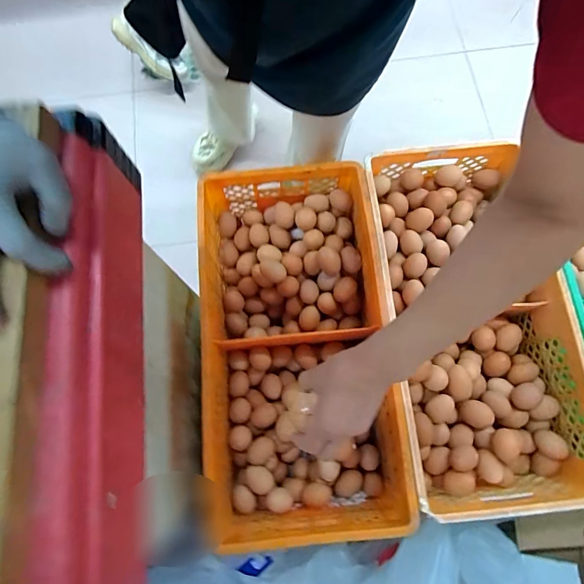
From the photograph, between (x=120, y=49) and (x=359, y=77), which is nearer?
(x=359, y=77)

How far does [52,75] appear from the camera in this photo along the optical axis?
5.544 feet

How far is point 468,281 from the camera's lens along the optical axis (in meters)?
0.322

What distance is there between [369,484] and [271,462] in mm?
191

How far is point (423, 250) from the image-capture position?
75.7cm

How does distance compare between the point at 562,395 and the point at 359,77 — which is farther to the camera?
the point at 562,395

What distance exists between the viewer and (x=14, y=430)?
0.888 ft

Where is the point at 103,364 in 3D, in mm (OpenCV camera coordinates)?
(-169, 65, 341)

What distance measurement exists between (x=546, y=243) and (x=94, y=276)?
0.380 meters

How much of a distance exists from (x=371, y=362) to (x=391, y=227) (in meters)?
0.448

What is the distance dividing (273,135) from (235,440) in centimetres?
98.3

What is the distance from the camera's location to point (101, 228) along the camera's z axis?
0.372 metres

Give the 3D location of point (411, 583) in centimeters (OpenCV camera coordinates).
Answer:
(20.1, 49.0, 64.1)

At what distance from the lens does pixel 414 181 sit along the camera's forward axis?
2.612ft

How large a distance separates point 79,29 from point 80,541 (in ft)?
7.239

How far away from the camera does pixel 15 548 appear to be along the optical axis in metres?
0.258

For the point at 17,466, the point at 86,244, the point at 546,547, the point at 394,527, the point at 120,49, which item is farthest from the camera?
the point at 120,49

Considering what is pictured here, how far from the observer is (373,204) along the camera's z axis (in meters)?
0.704

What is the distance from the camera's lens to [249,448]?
71.3 centimetres

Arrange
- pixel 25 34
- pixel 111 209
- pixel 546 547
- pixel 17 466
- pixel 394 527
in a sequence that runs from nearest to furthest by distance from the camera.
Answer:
1. pixel 17 466
2. pixel 111 209
3. pixel 394 527
4. pixel 546 547
5. pixel 25 34

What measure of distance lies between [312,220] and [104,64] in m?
1.689

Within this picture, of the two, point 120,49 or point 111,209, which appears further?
point 120,49

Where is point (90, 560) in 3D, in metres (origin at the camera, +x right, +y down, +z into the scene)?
(-0.156, 0.208, 0.294)
